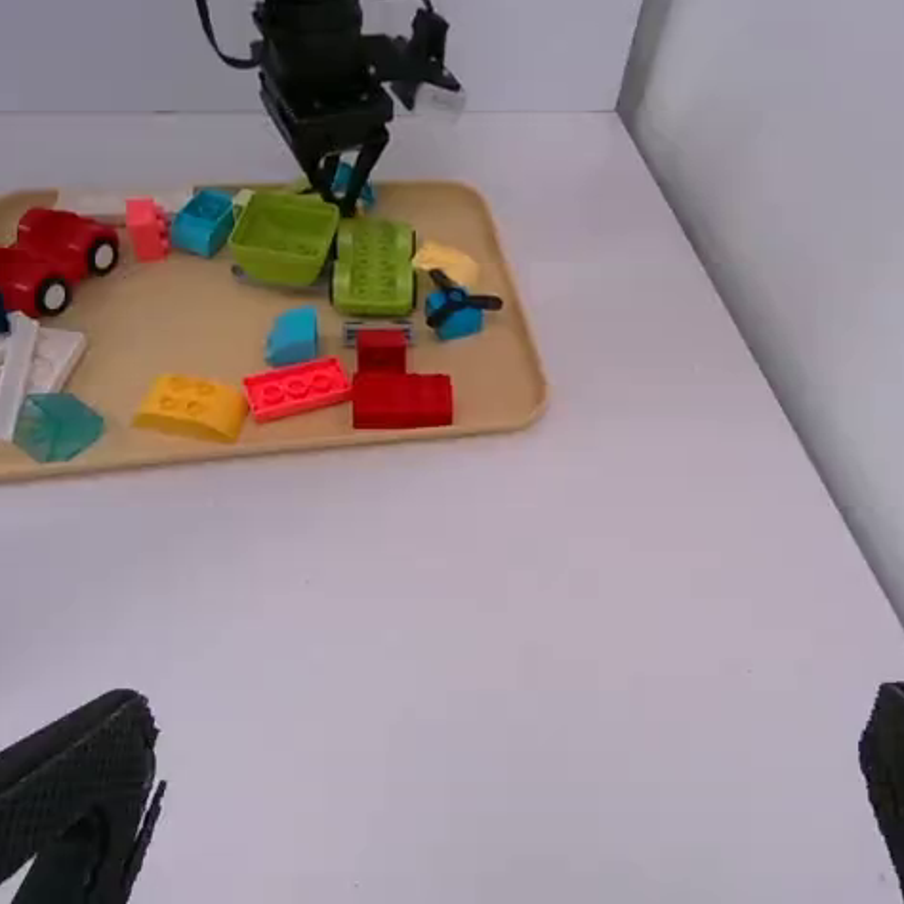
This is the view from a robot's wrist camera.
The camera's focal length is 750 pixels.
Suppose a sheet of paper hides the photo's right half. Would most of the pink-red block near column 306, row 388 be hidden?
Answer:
No.
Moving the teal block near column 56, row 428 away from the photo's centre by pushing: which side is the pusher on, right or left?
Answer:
Right.
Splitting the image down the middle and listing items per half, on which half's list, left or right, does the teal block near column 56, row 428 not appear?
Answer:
Right.
